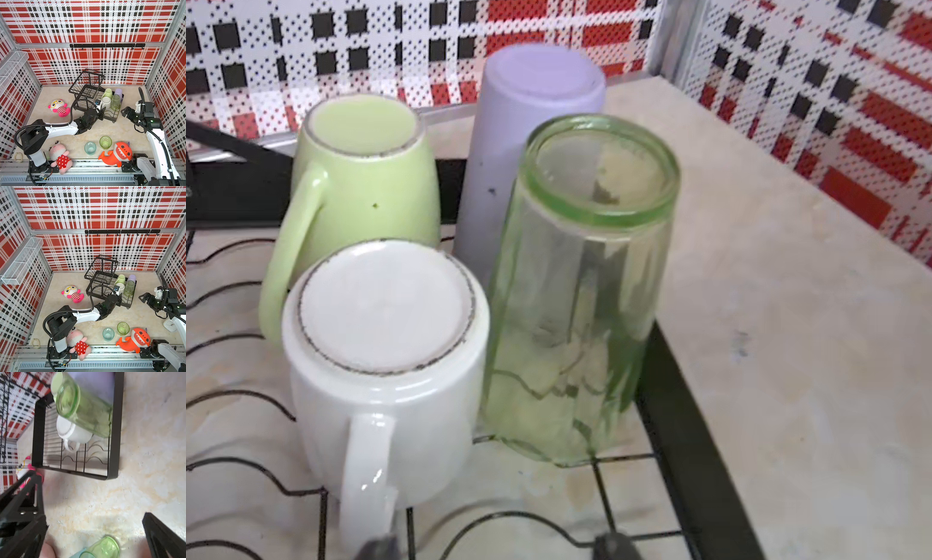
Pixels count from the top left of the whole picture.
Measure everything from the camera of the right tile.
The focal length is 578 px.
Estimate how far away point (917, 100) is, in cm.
49.0
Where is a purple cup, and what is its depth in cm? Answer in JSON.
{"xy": [538, 81], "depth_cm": 27.6}
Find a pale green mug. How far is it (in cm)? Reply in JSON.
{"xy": [365, 175], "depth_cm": 26.5}
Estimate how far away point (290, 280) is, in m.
0.269
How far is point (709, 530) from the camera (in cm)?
25.3
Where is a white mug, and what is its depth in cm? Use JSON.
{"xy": [386, 389], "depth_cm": 20.6}
